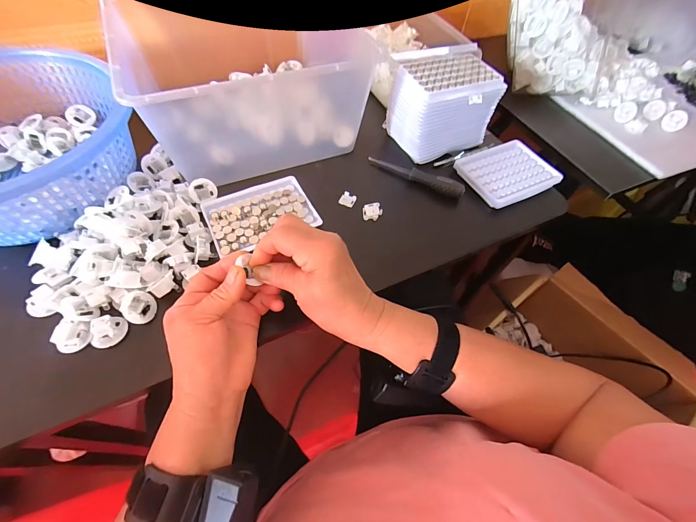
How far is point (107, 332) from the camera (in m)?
0.302
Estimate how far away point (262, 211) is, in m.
0.397
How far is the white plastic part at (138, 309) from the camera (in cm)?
32.1
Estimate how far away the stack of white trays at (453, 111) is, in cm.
47.7
